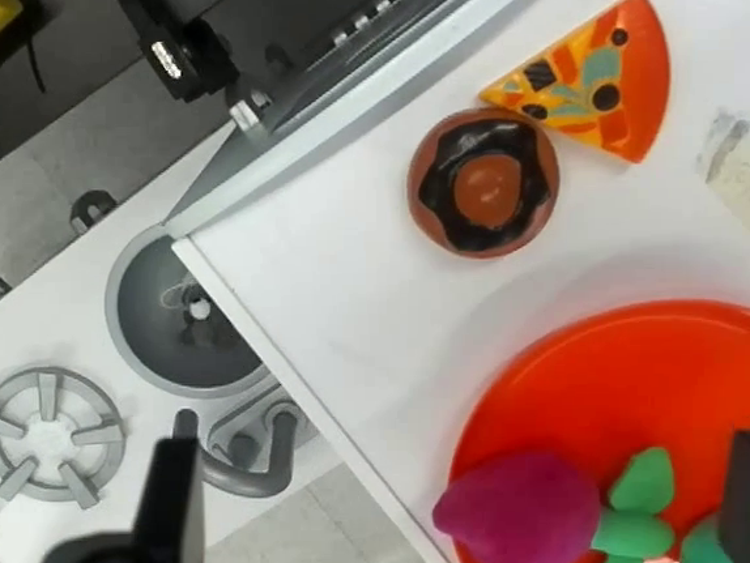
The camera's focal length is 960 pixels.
Query: Before the grasp: does the toy donut fit within a 4.3 centimetres grip aperture?
Result: Nope.
Query: Please estimate how far the toy donut at x=484, y=188 lies from the toy pizza slice at x=603, y=77. I need it in centimeters. Round it. Leave out the unit.
Result: 6
